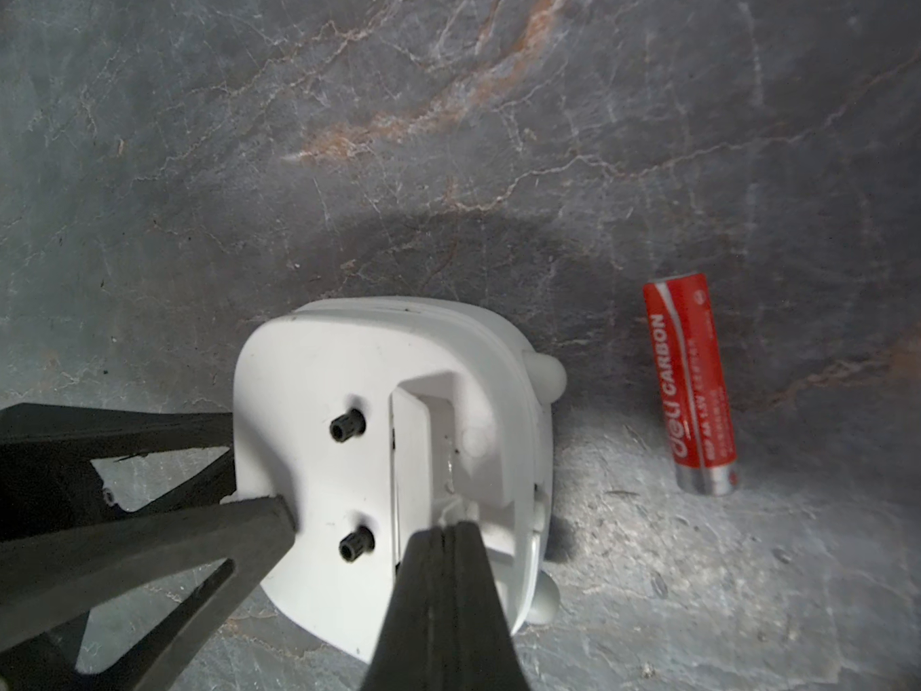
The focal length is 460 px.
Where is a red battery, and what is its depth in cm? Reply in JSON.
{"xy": [685, 343], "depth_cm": 10.3}
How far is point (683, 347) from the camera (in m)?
0.104
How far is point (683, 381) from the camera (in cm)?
10.4
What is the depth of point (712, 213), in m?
0.109
